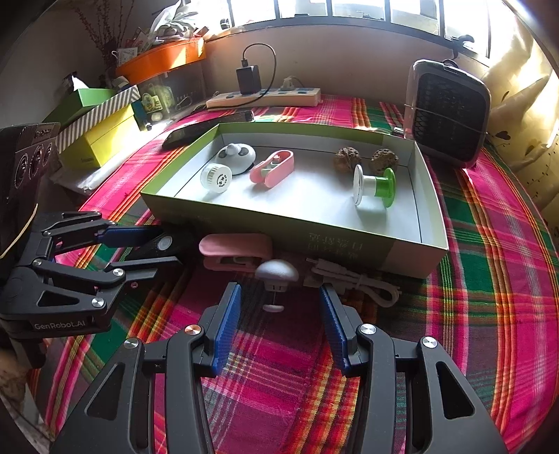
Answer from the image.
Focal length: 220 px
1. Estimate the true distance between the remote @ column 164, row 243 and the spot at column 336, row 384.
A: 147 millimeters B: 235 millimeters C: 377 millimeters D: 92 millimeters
A: 147 millimeters
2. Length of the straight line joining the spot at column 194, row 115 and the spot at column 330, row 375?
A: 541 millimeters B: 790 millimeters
A: 541 millimeters
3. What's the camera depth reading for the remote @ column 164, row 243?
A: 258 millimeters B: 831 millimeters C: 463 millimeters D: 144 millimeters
D: 144 millimeters
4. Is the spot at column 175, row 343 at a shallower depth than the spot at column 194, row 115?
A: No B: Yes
B: Yes
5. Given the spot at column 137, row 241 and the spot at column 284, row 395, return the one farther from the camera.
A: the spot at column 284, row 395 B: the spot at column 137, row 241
B: the spot at column 137, row 241
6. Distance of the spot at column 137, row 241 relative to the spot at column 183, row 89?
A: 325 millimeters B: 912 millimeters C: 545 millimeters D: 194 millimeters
C: 545 millimeters
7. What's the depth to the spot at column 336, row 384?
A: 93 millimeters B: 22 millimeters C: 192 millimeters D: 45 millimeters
A: 93 millimeters
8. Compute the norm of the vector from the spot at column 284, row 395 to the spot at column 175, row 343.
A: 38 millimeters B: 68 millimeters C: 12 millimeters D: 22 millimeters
B: 68 millimeters
